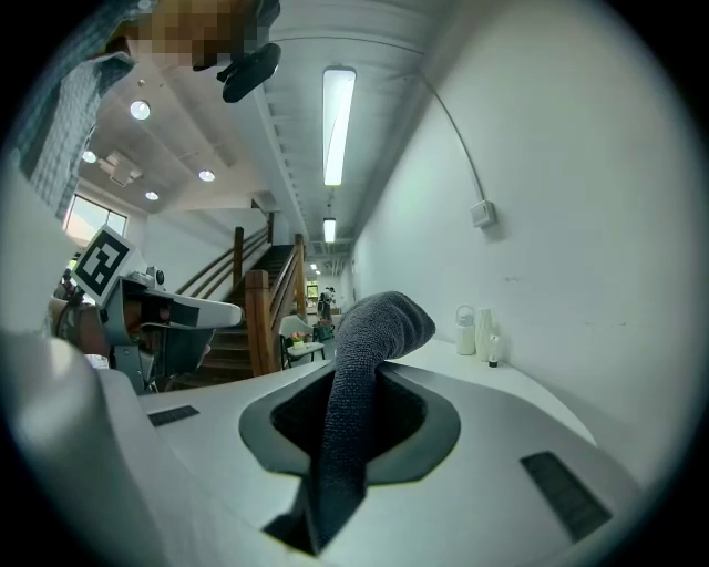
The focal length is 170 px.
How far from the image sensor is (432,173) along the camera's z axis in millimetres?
858

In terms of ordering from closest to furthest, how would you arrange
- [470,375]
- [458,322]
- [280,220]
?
[470,375]
[458,322]
[280,220]

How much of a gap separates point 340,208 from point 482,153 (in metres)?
2.797

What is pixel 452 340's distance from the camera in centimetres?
79.7

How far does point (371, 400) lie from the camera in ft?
0.258

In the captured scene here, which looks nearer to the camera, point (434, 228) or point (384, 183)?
point (434, 228)

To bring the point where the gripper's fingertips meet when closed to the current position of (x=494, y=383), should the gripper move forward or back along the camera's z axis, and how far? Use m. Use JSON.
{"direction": "forward", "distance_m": 0.267}

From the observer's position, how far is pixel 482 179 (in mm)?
528

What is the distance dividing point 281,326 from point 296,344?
30.4 centimetres

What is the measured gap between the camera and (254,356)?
47.57 inches

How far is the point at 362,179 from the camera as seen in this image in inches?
86.81

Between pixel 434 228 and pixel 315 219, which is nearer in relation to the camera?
pixel 434 228

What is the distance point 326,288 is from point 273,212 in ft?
8.399

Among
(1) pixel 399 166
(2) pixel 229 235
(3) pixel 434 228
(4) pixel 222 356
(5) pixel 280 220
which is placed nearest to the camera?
(3) pixel 434 228

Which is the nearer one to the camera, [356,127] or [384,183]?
[356,127]

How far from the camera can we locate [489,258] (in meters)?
0.563

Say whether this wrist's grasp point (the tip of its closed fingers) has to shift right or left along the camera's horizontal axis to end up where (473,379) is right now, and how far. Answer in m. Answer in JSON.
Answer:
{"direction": "right", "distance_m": 0.393}

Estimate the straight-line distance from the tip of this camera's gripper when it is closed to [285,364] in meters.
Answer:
2.216

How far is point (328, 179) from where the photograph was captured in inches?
63.35

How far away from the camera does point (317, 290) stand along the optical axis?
4481 millimetres

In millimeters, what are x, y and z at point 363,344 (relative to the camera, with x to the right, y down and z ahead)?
(5, 38, 94)

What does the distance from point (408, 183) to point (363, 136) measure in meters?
0.838

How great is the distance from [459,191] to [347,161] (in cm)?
164.6

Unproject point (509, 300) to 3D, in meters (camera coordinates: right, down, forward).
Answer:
(0.556, 0.074, 0.477)

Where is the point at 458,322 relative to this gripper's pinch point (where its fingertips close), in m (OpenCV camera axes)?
(0.465, 0.136, 0.558)

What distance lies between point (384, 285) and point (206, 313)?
1.909 meters

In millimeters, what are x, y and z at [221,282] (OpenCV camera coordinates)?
(-2429, 49, 2580)
